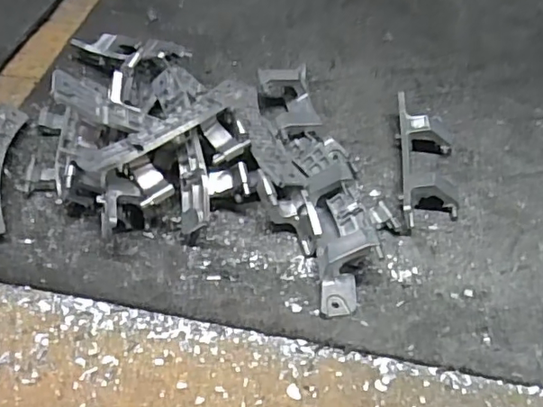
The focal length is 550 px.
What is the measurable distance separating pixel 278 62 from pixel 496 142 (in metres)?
0.257

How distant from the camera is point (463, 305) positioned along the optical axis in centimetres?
44.2

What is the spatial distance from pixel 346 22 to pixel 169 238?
37.8cm

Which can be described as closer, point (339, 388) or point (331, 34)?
point (339, 388)

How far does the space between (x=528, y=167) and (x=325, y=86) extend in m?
0.228

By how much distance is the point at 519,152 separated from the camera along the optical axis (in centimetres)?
55.8

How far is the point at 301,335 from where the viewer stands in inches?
16.37

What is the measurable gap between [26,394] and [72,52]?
0.399 m

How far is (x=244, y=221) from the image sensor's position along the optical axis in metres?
0.498

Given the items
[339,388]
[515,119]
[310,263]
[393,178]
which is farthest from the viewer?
[515,119]

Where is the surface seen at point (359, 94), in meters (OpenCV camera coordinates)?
(0.098, -0.120, 0.609)

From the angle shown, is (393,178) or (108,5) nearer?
(393,178)

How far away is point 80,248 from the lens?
46.5cm

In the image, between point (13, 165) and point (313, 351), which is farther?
point (13, 165)

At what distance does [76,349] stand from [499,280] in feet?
1.125

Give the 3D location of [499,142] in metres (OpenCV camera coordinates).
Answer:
(0.237, -0.063, 0.568)

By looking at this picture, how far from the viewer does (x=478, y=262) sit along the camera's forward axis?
474 mm

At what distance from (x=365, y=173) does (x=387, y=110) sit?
0.096m

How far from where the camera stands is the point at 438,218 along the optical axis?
0.507 meters

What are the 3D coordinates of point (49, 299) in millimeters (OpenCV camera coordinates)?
(-172, 75, 433)

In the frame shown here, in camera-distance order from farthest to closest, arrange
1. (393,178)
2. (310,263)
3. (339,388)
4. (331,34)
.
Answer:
(331,34) → (393,178) → (310,263) → (339,388)

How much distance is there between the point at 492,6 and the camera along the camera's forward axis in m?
0.732

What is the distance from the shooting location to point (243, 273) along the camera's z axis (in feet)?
1.504
